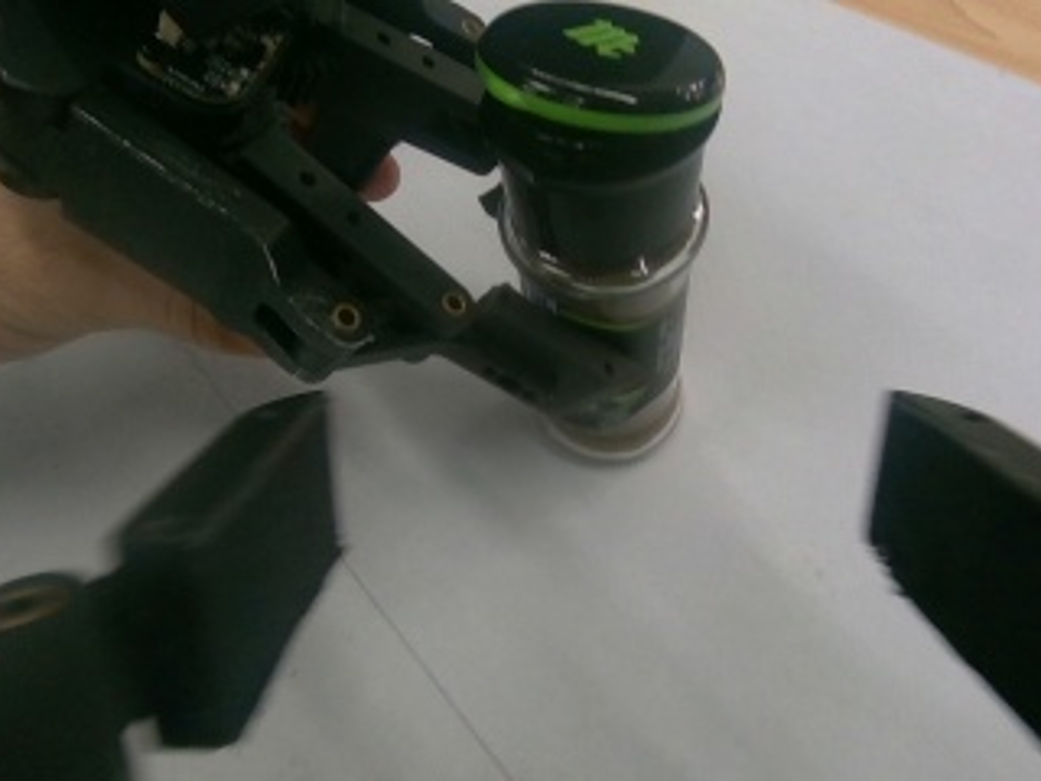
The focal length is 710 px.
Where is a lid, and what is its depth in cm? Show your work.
Position in the image: (593, 66)
Opposite edges: (479, 68), (720, 68)
Apparent size = 720 - 479 = 241 px
True size ≈ 3.8 cm
Distance = focal length × true size / apparent size = 710 × 3.8 / 241 = 11.2 cm
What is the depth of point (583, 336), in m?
0.14
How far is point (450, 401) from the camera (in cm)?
21.3
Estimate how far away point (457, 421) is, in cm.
20.9
